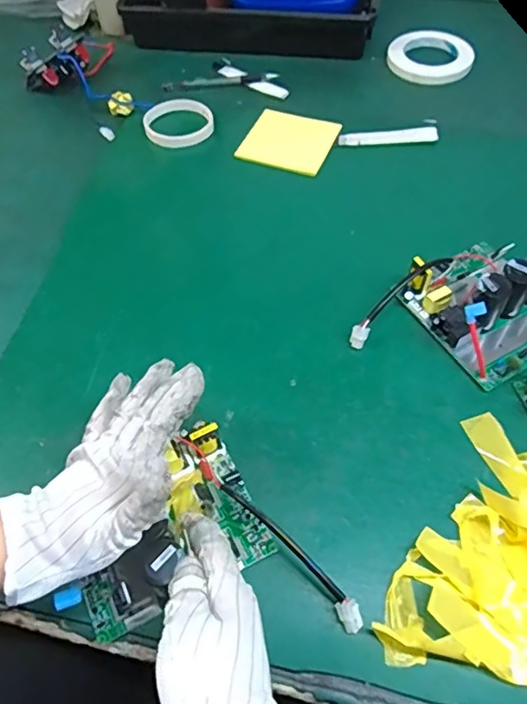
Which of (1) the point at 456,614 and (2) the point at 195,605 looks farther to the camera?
(1) the point at 456,614

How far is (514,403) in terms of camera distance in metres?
0.477

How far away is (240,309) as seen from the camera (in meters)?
0.550

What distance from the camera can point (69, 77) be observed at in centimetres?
80.4

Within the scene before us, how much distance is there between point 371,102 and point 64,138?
423 mm

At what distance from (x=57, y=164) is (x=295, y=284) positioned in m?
0.369

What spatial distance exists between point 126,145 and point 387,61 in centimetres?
40.9

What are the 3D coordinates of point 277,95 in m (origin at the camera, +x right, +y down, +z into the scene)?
(0.019, -0.357, 0.763)

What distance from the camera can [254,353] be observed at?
51.8 cm

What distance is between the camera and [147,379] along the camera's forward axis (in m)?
0.416

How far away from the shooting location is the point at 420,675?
36.3cm

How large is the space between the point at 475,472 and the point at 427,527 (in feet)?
0.215

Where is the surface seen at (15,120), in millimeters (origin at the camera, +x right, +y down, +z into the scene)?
(-364, -339, 802)

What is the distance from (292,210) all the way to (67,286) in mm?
261

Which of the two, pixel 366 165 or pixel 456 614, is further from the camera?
pixel 366 165

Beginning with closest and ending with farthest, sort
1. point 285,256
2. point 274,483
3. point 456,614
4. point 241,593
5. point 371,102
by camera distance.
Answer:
point 241,593
point 456,614
point 274,483
point 285,256
point 371,102

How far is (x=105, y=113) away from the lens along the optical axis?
2.450 feet

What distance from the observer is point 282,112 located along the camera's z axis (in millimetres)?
739

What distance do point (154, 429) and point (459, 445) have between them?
10.18 inches

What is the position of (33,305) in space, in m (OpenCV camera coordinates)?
(-0.235, -0.048, 0.559)

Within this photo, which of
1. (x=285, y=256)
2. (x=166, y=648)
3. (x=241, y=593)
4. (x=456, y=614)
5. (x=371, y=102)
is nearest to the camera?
(x=166, y=648)

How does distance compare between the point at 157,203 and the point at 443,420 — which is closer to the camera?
the point at 443,420

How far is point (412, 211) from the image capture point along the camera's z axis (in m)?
0.613
